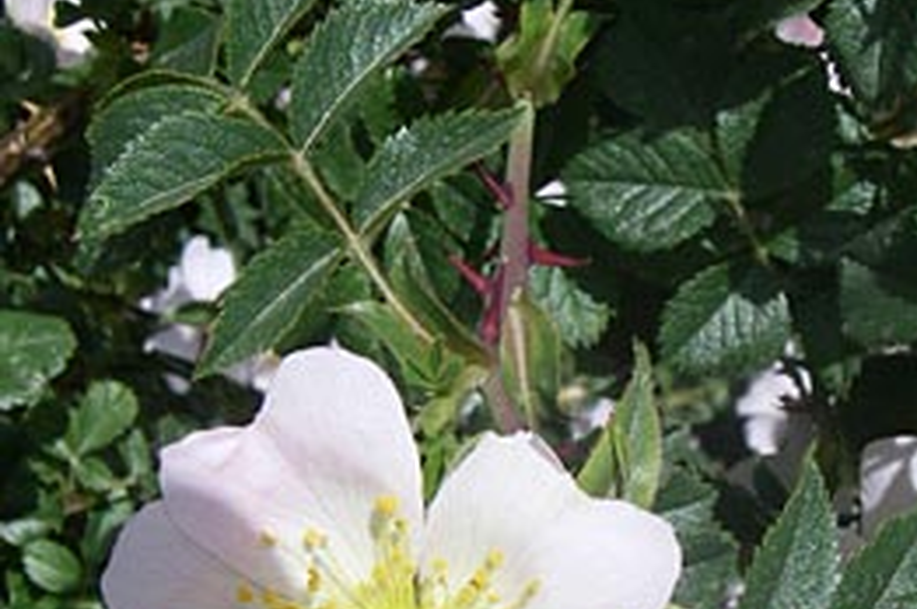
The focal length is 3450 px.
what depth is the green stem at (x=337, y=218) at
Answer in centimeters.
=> 33.2 cm
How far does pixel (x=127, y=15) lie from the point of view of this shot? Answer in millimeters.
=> 419 mm
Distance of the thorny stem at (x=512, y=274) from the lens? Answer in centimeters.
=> 33.3 cm
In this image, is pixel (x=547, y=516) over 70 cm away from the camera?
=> no
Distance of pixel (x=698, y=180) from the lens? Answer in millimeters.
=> 368 mm
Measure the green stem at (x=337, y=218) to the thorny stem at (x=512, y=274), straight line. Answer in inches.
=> 0.7 in
